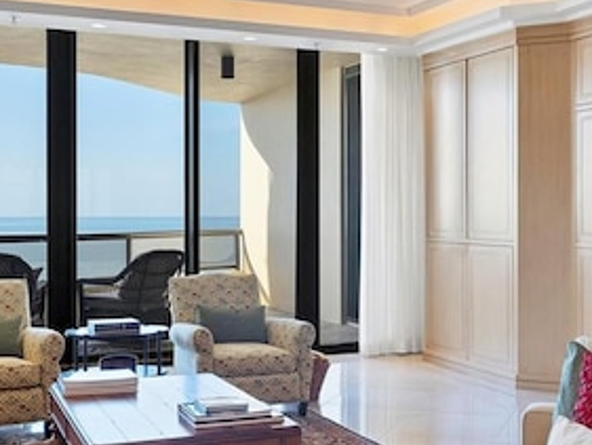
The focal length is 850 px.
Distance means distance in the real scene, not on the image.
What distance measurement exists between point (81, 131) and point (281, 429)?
428 cm

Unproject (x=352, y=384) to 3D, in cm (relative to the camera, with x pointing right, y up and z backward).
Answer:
(42, -119, -624)

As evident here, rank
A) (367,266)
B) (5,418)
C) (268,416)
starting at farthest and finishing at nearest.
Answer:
1. (367,266)
2. (5,418)
3. (268,416)

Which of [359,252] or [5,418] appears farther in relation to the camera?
[359,252]

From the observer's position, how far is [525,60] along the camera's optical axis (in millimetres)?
6091

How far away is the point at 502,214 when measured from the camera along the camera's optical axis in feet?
21.1

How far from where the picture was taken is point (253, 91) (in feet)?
24.6

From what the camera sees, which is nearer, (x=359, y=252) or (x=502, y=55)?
(x=502, y=55)

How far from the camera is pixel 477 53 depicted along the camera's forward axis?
6595 mm

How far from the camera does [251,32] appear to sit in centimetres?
653

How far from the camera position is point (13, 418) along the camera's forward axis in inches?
184

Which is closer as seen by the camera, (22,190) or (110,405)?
(110,405)

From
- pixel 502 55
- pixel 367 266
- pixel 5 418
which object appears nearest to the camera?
pixel 5 418

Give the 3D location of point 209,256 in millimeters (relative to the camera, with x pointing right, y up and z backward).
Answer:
(-747, -291, -7367)

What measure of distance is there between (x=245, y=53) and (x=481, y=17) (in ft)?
7.18

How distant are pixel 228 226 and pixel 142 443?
14.7 feet

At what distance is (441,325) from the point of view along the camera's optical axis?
7157mm

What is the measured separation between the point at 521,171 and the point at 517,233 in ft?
1.45

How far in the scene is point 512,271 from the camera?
6.28 metres

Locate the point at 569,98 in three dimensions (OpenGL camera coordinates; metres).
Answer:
(1.93, 0.88, -6.01)

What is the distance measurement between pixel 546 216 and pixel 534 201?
0.14m

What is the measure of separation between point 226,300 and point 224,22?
2156 mm

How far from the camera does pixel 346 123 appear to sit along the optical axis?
7767 millimetres
